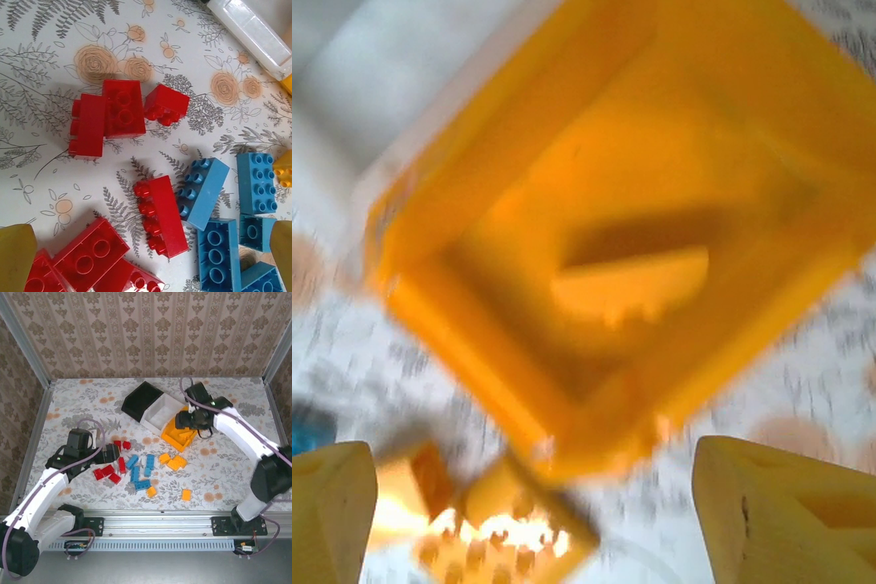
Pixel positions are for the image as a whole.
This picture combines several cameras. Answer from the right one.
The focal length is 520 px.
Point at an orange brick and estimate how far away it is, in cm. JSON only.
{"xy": [631, 283], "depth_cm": 20.6}
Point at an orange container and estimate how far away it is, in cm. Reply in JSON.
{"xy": [485, 286], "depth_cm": 25.0}
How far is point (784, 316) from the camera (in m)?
0.155
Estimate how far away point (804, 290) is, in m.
0.154
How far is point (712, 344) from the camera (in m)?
0.166
